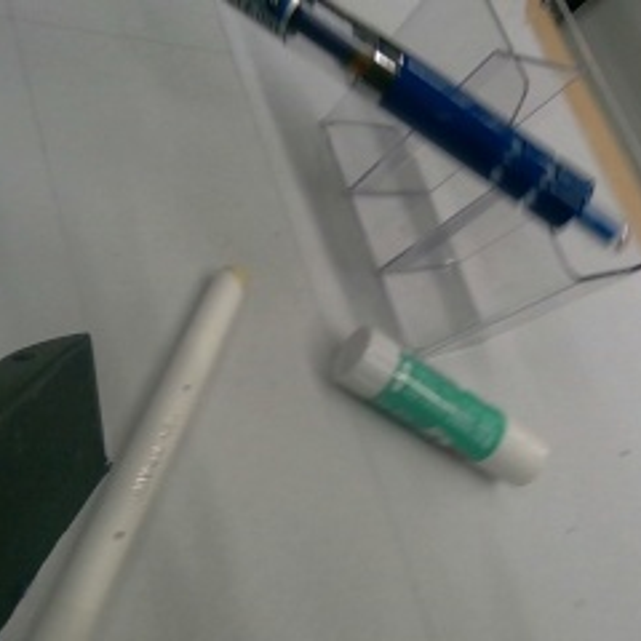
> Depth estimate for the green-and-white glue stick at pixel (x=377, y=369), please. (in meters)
0.216 m.
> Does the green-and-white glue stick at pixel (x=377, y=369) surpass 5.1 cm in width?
Nope.
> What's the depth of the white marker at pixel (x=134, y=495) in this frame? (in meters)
0.165 m.
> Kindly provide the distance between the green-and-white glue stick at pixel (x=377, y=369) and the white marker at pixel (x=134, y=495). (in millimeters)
95 mm.
